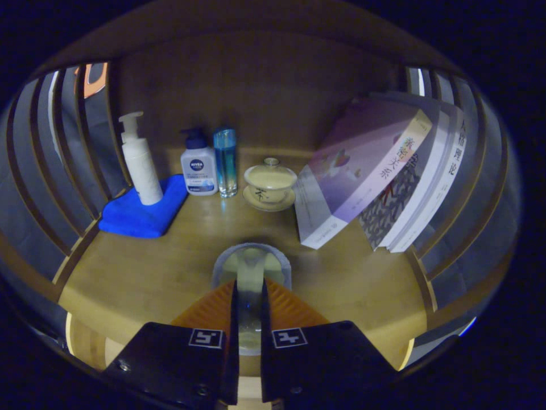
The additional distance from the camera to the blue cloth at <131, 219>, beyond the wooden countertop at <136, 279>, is 5.6cm.
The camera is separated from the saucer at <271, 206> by 28.2cm.
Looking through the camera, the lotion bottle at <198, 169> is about 27.4cm away.
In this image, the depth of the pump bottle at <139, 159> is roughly 21.5cm.
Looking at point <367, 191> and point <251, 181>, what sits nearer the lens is point <367, 191>.
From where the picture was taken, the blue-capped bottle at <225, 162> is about 26.8cm away.
